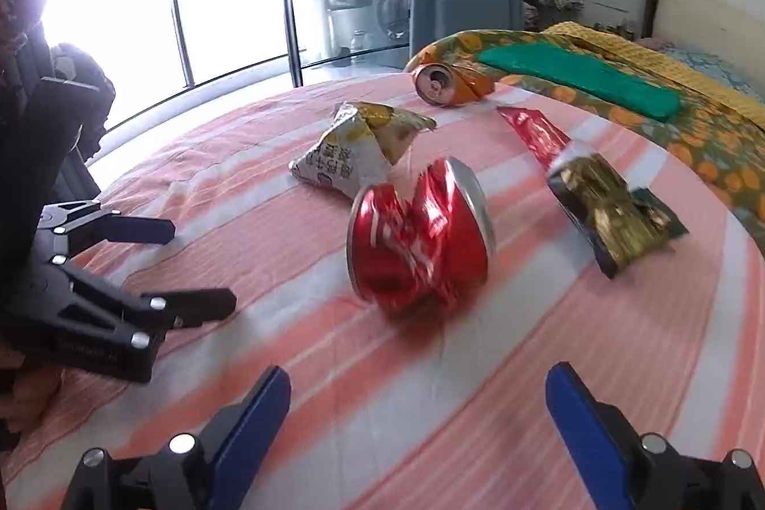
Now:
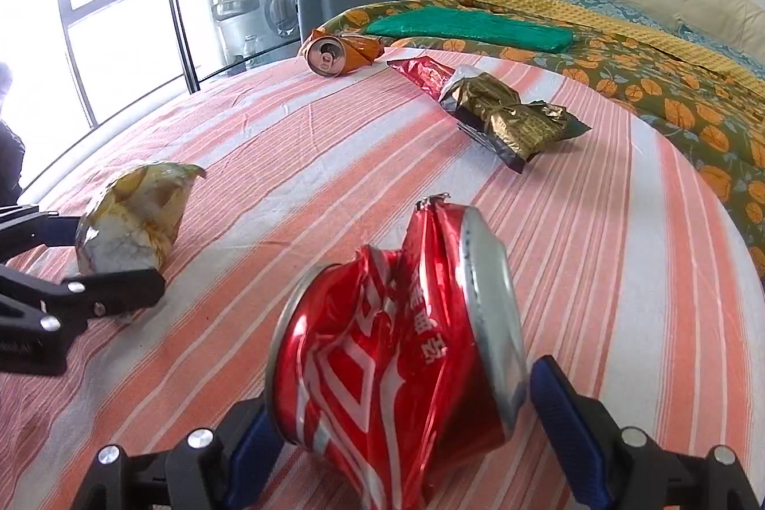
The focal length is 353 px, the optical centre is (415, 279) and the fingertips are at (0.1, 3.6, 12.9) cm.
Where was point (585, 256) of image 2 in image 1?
[653, 380]
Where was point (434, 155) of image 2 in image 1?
[530, 234]
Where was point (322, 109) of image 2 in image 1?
[423, 145]
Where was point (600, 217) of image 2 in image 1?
[677, 337]
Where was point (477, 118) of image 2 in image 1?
[581, 206]
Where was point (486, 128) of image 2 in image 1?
[589, 220]
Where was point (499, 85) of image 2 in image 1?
[609, 171]
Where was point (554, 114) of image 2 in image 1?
[659, 221]
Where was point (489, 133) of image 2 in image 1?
[590, 227]
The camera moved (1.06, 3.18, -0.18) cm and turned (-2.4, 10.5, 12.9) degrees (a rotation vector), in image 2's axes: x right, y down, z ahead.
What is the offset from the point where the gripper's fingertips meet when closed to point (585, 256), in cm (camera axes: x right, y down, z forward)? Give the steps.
Match in image 1: (653, 380)
Lens distortion: too large to triangulate
Estimated depth ≈ 15.4 cm
Right of the camera ≈ 8.1 cm
Down from the camera ≈ -1.1 cm
Offset = (right, down, depth) - fingertips = (8.1, -1.1, 15.4) - (0.1, 3.6, 12.9) = (8.0, -4.7, 2.5) cm
If I closed now, would that point be between the fingertips? no
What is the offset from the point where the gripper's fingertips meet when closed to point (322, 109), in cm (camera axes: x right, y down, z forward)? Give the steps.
Match in image 1: (423, 145)
Lens distortion: too large to triangulate
Estimated depth ≈ 27.8 cm
Right of the camera ≈ -8.2 cm
Down from the camera ≈ -15.1 cm
Offset = (right, down, depth) - fingertips = (-8.2, -15.1, 27.8) - (0.1, 3.6, 12.9) = (-8.3, -18.7, 14.9) cm
If I closed now, would that point be between the fingertips? no
